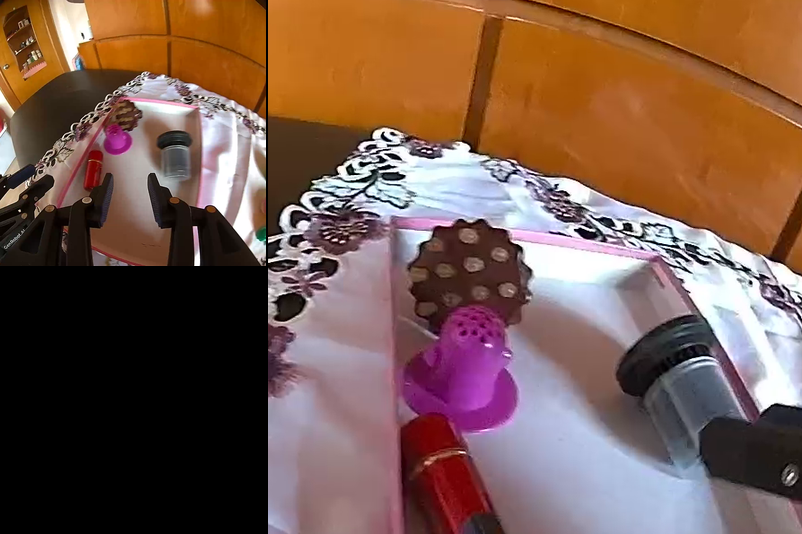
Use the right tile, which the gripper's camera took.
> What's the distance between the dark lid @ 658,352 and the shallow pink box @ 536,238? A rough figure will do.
approx. 13 centimetres
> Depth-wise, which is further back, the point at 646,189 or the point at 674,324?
the point at 646,189
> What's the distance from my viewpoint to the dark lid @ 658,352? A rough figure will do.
approx. 26 centimetres
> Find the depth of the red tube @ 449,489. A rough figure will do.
approx. 18 centimetres
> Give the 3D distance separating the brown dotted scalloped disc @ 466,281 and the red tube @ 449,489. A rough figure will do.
approx. 11 centimetres
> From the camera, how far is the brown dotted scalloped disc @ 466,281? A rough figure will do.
approx. 27 centimetres
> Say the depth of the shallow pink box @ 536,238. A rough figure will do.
approx. 36 centimetres
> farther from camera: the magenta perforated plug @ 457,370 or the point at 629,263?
the point at 629,263
